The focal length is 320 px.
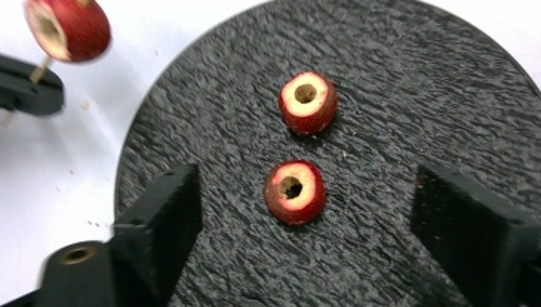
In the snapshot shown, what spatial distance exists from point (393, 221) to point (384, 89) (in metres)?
0.071

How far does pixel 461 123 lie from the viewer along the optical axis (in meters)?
0.151

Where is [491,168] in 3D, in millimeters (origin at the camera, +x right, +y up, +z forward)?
(97, -7, 138)

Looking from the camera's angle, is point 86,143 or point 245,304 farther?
point 86,143

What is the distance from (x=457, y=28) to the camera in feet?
0.541

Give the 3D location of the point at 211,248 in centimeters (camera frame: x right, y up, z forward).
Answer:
(-2.8, -4.6, 15.5)

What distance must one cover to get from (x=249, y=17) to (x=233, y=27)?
1.2cm

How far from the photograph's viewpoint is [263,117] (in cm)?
18.2

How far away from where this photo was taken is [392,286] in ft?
0.430

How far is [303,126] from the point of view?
0.526 feet

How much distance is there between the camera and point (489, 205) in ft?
0.231

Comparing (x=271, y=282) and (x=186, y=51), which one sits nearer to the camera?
(x=271, y=282)

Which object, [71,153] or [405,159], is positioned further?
[71,153]

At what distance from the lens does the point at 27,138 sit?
0.750ft

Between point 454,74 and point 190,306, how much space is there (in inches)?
6.59

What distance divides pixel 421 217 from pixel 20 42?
0.335 metres

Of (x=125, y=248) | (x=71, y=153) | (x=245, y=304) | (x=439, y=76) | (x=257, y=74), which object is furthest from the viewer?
(x=71, y=153)

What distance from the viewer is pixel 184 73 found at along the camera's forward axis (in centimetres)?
19.4

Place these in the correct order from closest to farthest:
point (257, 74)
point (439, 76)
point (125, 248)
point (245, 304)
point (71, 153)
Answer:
point (125, 248) → point (245, 304) → point (439, 76) → point (257, 74) → point (71, 153)

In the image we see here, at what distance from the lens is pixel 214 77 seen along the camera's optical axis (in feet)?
0.635

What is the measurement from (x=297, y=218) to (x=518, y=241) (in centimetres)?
8.9

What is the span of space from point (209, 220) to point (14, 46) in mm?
250

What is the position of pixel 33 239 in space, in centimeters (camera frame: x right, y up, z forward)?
(-14.1, -5.1, 19.3)
